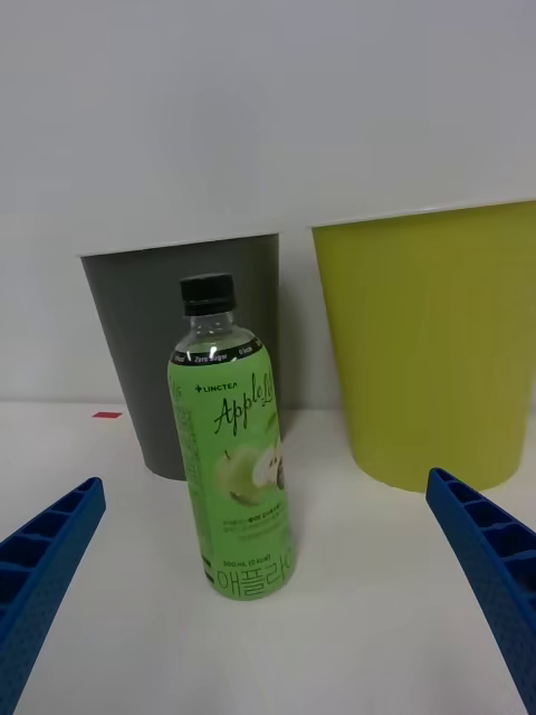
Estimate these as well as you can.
1. i need the depth for the surface at [519, 196]
(a) 0.43 meters (b) 0.74 meters
a
2. I'm trying to figure out how much farther back the surface at [269, 212] is than the surface at [184, 397]. Any idea?
(a) 0.26 meters (b) 0.07 meters (c) 0.13 meters
a
3. what is distance of the surface at [175, 29] to the camera
(a) 1.45 meters (b) 0.46 meters (c) 0.82 meters (d) 2.57 meters
b
4. Are the camera and the surface at [170, 315] separated by more than 0.7 meters?
(a) No (b) Yes
a
5. How much distance separates the camera from the surface at [307, 75]?
(a) 0.10 meters (b) 0.05 meters (c) 0.44 meters (d) 0.21 meters
c
6. How far away from the viewer does the surface at [112, 637] sit?
(a) 0.27 meters (b) 0.09 meters (c) 0.16 meters (d) 0.05 meters
a
7. Compute the norm of the vector from the surface at [184, 397] to the surface at [307, 75].
(a) 0.22 meters (b) 0.07 meters (c) 0.12 meters (d) 0.38 meters
d
